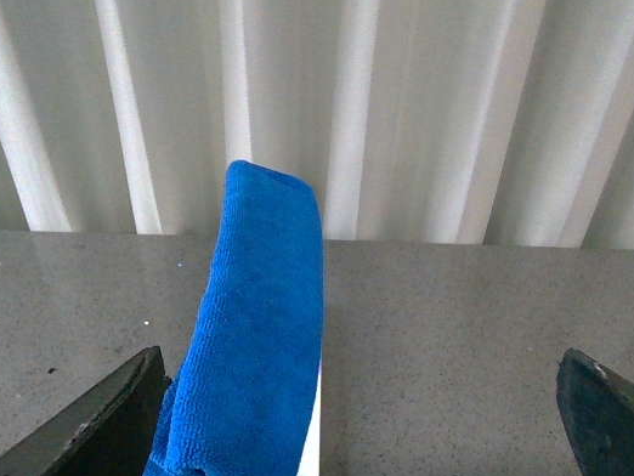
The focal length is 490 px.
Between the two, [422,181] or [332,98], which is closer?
[332,98]

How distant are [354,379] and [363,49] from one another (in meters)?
0.379

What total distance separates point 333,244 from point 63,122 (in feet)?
1.334

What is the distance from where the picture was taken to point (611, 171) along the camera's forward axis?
0.720 m

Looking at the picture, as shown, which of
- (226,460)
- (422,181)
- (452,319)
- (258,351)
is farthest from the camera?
(422,181)

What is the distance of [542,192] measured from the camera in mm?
713

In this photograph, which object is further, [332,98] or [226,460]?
[332,98]

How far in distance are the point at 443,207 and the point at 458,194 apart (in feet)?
0.106

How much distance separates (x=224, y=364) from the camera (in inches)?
10.75

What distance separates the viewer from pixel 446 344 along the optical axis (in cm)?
53.3

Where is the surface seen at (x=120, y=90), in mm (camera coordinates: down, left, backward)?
(-182, 243, -606)

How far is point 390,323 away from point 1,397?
0.402 metres

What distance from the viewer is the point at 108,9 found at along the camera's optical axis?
555 mm

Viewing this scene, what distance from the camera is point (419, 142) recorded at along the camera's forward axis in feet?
2.255

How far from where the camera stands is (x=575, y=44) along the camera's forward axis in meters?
0.616

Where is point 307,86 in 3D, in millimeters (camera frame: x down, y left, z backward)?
(-195, 12, -638)

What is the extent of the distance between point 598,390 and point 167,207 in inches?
26.37

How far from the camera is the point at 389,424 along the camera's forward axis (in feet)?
1.417

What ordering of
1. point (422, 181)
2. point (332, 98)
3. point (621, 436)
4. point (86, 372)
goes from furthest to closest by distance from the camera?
point (422, 181) → point (332, 98) → point (86, 372) → point (621, 436)

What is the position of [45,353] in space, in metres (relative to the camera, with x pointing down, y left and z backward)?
(0.120, 0.282, -0.491)

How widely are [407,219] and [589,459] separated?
26.40 inches

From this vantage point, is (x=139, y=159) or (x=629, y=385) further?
(x=139, y=159)

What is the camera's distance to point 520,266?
27.16 inches
